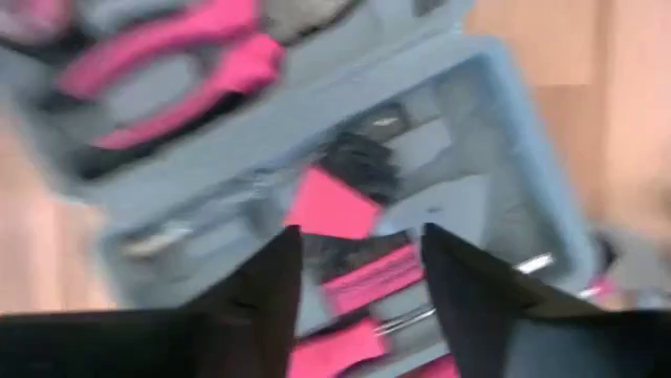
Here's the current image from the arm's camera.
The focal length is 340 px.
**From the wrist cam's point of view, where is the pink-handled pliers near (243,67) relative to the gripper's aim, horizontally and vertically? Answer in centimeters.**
left: 5.0 centimeters and up: 5.4 centimeters

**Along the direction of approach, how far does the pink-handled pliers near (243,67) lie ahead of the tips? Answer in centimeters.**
5.8 centimeters

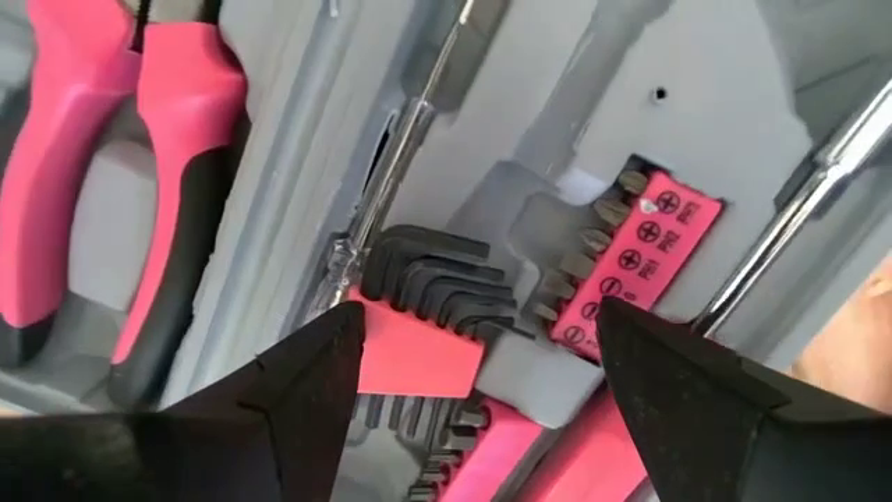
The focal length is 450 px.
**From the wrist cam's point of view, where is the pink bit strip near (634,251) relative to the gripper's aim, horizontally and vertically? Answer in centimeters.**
right: 3.4 centimeters and up: 1.9 centimeters

